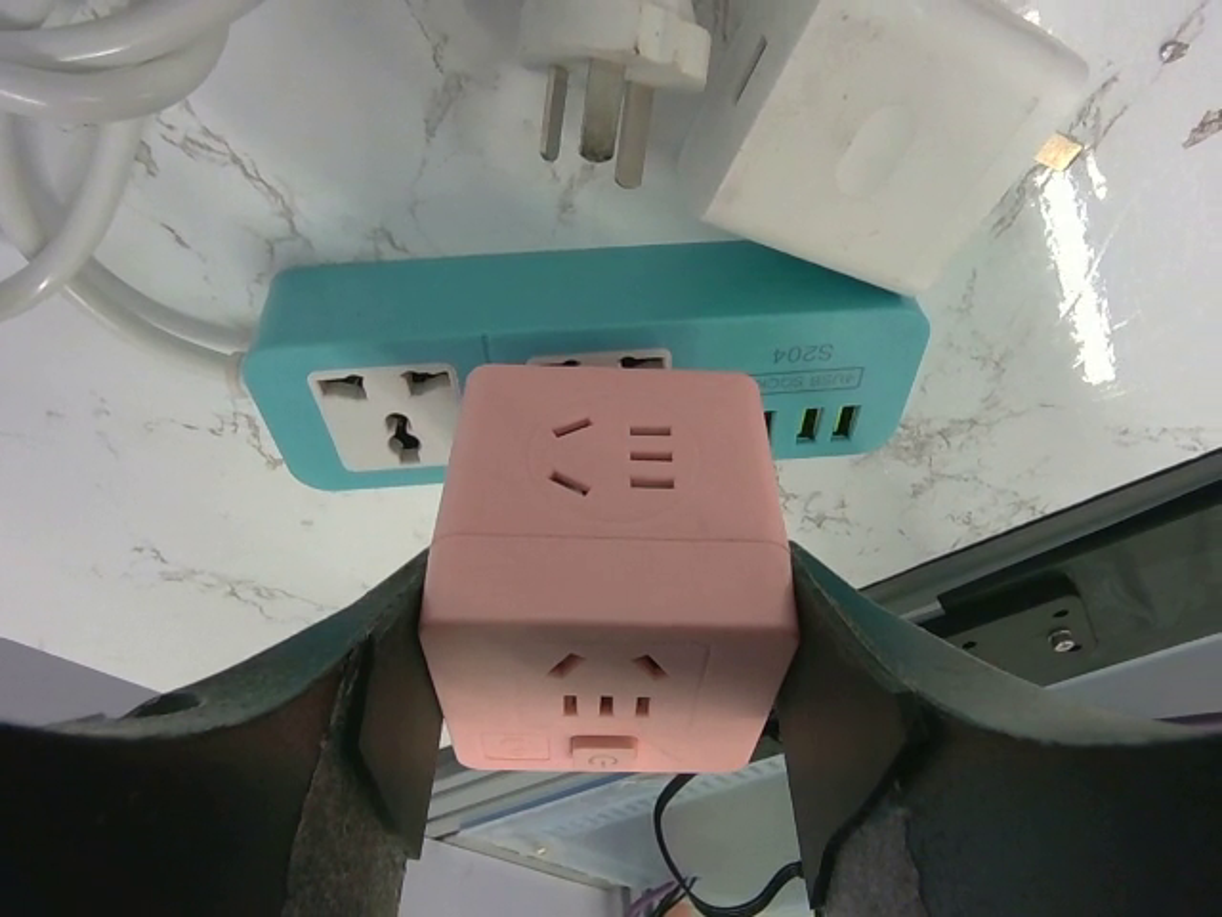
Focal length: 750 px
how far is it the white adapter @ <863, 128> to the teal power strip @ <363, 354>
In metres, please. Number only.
0.112
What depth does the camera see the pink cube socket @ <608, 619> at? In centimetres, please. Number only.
11.1
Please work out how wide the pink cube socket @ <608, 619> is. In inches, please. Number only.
2.2
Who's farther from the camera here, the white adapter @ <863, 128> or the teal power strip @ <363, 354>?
teal power strip
